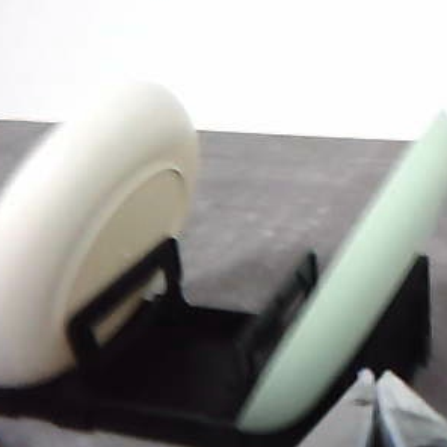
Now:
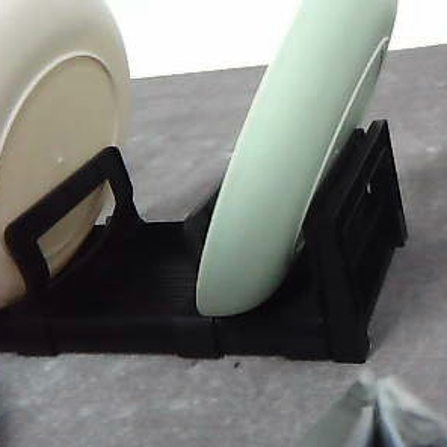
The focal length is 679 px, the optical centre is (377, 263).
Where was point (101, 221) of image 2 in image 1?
[149, 297]
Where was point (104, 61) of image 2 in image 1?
[181, 170]
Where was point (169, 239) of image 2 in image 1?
[209, 325]
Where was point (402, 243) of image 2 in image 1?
[425, 364]
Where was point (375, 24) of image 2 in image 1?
[435, 202]
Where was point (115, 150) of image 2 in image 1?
[173, 240]
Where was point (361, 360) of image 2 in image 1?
out of view
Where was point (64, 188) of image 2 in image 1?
[123, 277]
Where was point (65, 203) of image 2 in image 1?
[123, 291]
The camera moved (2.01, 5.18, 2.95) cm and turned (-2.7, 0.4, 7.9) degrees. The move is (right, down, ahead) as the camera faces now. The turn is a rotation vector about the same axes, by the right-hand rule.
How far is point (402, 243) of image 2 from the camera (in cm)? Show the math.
In image 1: (425, 364)
Lens distortion: small
Corrected for the turn = (425, 364) rotated by (2.7, -0.4, -7.9) degrees = (431, 324)
Disparity in y = 324 - 243 = 81 px
Pixels from centre = 324 - 263 = 61 px
Depth = (focal length * move down - pixels from centre * move ahead) / disparity = (679 * 5.18 - 61 * 2.95) / 81 = (3517.22 - 179.95) / 81 = 3337.27 / 81 = 41.2 cm
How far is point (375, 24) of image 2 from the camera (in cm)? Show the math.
In image 1: (435, 202)
Lens distortion: small
Corrected for the turn = (435, 202) rotated by (2.7, -0.4, -7.9) degrees = (419, 163)
Disparity in y = 163 - 24 = 139 px
Pixels from centre = 163 - 263 = -100 px
Depth = (focal length * move down - pixels from centre * move ahead) / disparity = (679 * 5.18 - (-100) * 2.95) / 139 = (3517.22 - (-295)) / 139 = 3812.22 / 139 = 27.4 cm
